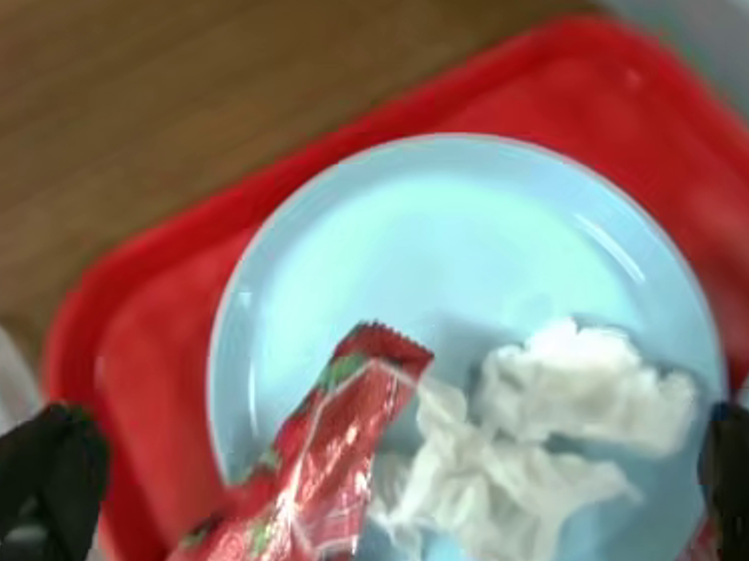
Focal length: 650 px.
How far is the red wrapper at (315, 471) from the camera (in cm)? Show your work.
True size ~ 3.5 cm
Opposite edges: (275, 440), (366, 512)
Apparent size = sqrt((366 - 275)**2 + (512 - 440)**2) = 116 px
Depth = focal length * true size / apparent size = 650 * 3.5 / 116 = 19.6 cm
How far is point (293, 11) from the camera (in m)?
0.327
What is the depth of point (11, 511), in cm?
7.4
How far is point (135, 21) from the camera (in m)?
0.324
